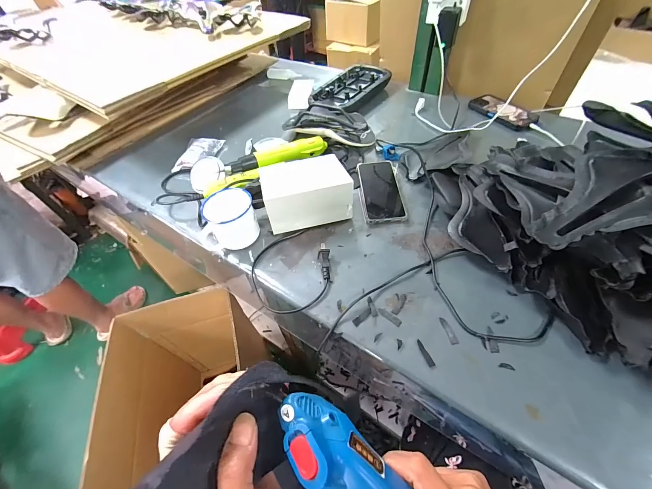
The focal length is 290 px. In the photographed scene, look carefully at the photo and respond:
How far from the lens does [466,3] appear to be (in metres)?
0.66

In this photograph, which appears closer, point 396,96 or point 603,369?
point 603,369

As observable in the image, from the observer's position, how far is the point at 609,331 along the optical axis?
1.168 ft

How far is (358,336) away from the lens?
1.370ft

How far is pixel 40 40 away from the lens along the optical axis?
3.096ft

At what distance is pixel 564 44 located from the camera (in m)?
0.69

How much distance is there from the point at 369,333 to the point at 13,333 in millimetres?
1647

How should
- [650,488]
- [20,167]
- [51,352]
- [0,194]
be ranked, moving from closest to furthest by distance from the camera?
[650,488] < [20,167] < [0,194] < [51,352]

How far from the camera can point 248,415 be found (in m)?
0.19

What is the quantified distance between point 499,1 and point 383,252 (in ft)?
2.32

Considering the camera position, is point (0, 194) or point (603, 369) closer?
point (603, 369)

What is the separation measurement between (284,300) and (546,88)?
900 millimetres

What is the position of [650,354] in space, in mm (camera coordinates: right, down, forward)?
(381, 129, 336)

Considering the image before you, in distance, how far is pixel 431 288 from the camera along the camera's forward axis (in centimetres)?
45.7

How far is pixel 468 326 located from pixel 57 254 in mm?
1306

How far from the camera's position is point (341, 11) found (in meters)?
1.78

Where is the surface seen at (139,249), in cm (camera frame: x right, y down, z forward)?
(-65.6, 1.9, 101.1)

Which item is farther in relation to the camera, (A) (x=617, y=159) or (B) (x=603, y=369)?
(A) (x=617, y=159)

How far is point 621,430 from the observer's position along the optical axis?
1.119 feet

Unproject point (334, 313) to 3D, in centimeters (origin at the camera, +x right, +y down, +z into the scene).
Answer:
(1.3, 10.6, 44.1)

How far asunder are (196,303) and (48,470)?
0.91 meters

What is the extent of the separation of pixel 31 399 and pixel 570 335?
69.94 inches

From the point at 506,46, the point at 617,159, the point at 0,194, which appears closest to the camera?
the point at 617,159
